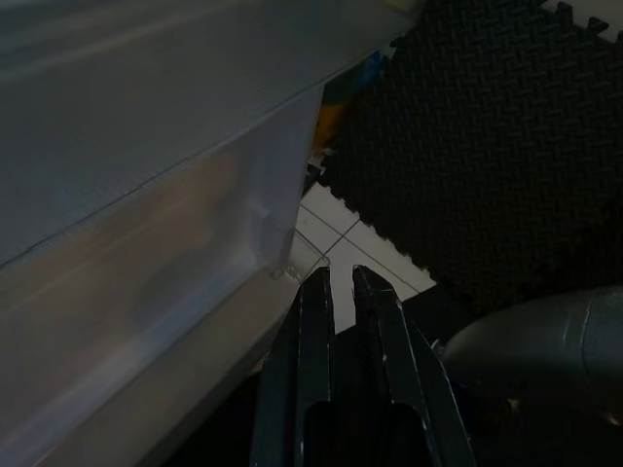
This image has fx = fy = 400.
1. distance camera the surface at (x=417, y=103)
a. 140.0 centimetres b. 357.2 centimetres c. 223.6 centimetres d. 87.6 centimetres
d
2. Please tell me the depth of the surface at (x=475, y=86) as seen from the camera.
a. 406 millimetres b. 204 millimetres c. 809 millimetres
c
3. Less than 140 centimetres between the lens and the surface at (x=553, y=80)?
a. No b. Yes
b
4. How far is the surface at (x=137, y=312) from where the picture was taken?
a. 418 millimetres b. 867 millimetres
a
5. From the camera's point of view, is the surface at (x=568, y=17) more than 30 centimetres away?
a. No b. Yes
b
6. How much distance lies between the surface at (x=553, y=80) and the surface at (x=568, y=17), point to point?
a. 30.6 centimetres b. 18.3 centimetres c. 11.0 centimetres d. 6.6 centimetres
c
